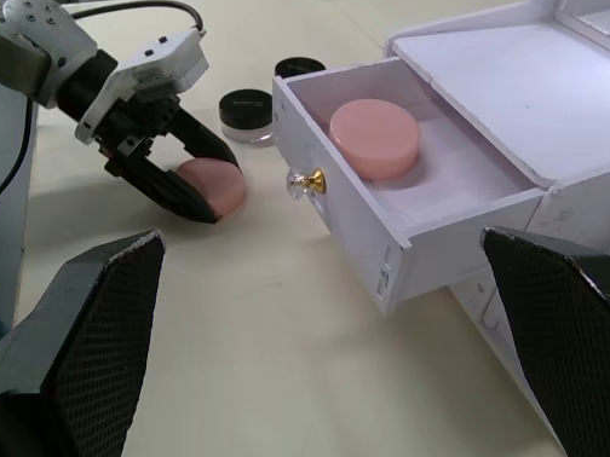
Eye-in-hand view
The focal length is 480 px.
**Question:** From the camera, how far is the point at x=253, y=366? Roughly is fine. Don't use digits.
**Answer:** Twenty-seven centimetres.

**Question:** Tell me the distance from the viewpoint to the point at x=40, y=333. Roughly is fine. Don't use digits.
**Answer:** Six centimetres.

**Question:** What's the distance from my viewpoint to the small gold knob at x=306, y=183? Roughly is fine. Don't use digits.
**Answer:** Twenty-five centimetres.

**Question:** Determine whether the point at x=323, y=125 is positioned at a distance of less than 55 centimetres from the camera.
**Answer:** Yep.

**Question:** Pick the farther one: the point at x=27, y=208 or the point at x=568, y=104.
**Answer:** The point at x=27, y=208.

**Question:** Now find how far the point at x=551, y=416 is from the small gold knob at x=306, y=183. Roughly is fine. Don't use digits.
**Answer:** Eighteen centimetres.

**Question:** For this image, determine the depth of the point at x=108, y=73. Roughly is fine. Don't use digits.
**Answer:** Thirty-two centimetres.

